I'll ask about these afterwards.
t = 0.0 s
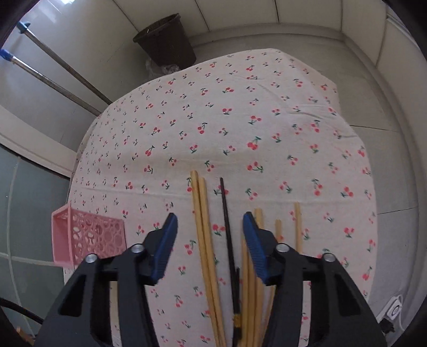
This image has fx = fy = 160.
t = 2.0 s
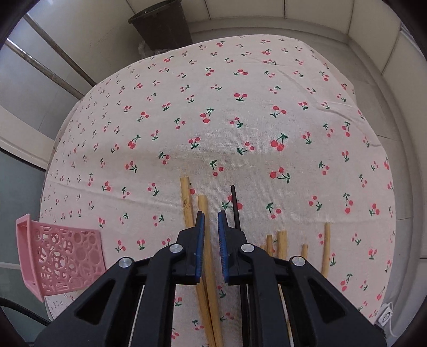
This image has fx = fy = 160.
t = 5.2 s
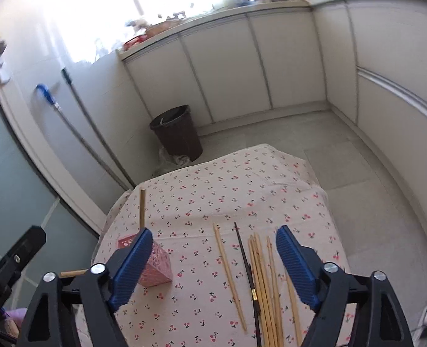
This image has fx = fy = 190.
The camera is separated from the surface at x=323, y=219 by 330mm.
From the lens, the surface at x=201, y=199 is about 482mm away.
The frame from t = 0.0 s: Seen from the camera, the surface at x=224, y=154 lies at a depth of 196mm.
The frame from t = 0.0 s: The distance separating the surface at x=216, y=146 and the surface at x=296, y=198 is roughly 114mm.
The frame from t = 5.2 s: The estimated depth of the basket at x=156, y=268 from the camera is 300mm.
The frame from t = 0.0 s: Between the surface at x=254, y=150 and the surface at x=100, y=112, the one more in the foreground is the surface at x=254, y=150.
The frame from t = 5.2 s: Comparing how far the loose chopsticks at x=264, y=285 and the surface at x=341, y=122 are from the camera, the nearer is the loose chopsticks at x=264, y=285.
